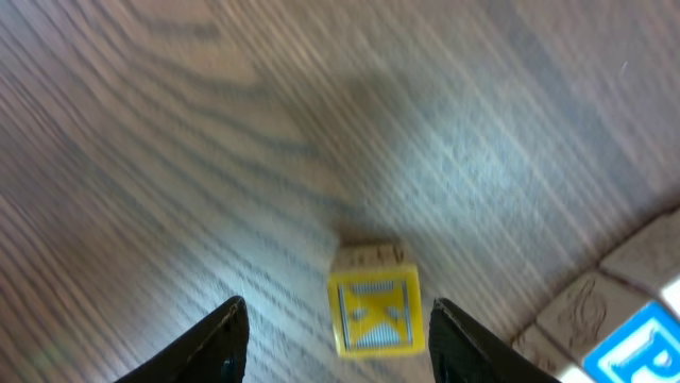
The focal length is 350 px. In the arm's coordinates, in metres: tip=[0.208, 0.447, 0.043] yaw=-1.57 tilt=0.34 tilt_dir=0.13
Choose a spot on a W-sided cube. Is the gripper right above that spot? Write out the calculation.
W-sided cube: pixel (374, 286)
Where the gripper would land: (339, 288)
Error right in the picture ≈ 0.012 m
Error up in the picture ≈ 0.001 m
Picture right, in the arm's axes = (cos(yaw), sin(yaw)) = (cos(-1.57), sin(-1.57)) = (0.001, -1.000)
Picture up, in the arm's axes = (-sin(yaw), cos(yaw)) = (1.000, 0.001)
Move = error right × picture right + error up × picture up = 0.012 × (0.001, -1.000) + 0.001 × (1.000, 0.001) = (0.001, -0.012) m
Target = tip + move = (0.208, 0.447) + (0.001, -0.012) = (0.209, 0.435) m
Distance to move = √(0.001² + (-0.012)²) = 0.012 m
Lined up (within 0.02 m)? 0.012 < 0.02, so yes
